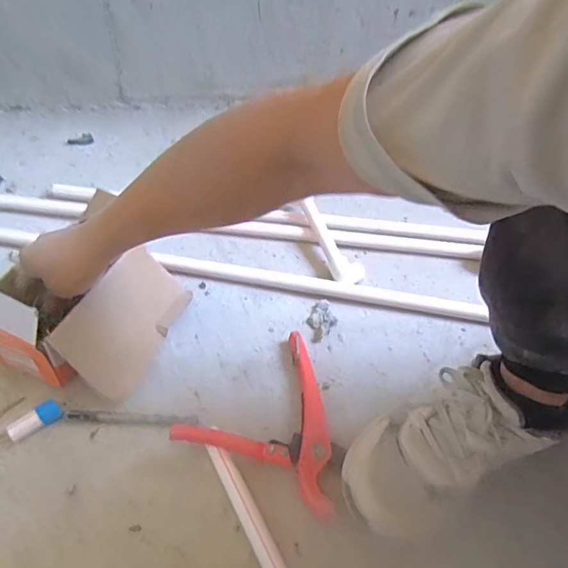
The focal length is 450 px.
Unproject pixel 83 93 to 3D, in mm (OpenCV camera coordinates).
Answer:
(-371, -350, 828)

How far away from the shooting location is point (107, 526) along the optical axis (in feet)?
1.430

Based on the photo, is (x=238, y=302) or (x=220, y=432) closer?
(x=220, y=432)

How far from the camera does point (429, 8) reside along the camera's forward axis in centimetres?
81.6

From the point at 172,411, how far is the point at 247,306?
17.5 centimetres

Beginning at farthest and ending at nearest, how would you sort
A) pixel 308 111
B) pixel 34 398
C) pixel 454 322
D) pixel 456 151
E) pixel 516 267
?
pixel 454 322
pixel 34 398
pixel 516 267
pixel 308 111
pixel 456 151

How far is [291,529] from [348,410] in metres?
0.144

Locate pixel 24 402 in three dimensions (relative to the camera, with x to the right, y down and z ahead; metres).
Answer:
(-0.293, 0.134, 0.506)

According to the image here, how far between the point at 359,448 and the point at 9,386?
0.400m

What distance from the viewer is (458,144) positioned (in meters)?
0.206

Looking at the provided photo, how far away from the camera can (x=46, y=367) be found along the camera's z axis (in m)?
0.487

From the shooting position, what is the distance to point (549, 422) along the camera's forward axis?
0.411m

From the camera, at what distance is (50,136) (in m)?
0.827

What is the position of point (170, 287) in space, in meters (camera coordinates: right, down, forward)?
(-0.149, 0.005, 0.588)

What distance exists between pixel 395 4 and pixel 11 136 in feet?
2.409

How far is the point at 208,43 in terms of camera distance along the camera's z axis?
31.84 inches

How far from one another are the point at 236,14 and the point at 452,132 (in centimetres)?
71.5

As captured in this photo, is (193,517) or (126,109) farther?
(126,109)

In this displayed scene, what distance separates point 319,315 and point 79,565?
1.229 ft

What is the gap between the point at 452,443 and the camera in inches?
16.77

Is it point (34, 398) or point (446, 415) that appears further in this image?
point (34, 398)

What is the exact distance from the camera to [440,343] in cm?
59.8

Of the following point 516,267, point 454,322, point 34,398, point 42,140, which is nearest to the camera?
point 516,267
